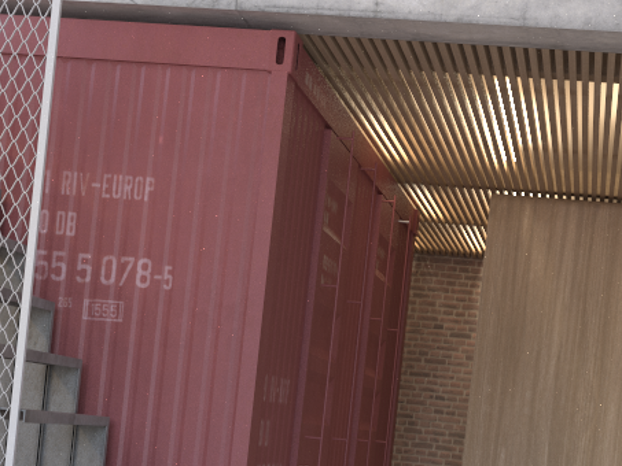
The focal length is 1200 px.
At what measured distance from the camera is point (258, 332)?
21.4 ft

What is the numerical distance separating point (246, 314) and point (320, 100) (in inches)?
62.5

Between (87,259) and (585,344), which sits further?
(585,344)

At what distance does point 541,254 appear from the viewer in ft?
32.9

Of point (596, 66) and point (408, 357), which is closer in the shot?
point (596, 66)

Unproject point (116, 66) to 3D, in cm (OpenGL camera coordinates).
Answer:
(-105, 89, -699)

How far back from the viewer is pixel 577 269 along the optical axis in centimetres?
995

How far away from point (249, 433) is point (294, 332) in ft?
3.40

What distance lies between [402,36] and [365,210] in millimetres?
2535

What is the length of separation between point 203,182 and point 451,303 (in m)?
7.77

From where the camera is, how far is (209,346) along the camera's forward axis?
6590 millimetres

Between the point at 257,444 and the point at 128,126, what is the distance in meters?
1.88

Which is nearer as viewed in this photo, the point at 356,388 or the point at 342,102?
the point at 342,102

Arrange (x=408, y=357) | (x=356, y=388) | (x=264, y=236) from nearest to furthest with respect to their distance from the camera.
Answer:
(x=264, y=236) < (x=356, y=388) < (x=408, y=357)

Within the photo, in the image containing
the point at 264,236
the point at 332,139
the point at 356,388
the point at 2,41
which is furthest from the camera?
the point at 356,388

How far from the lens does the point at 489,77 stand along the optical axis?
7306 millimetres

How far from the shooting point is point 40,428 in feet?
21.6

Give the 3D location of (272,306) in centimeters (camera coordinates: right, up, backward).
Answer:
(-21, -41, -680)

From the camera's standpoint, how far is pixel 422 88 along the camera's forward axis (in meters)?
7.71

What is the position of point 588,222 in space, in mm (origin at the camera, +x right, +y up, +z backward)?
(2296, 95, -9997)

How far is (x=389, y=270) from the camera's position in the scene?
10.2 meters

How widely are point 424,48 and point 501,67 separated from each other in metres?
0.46

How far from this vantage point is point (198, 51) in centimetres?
687
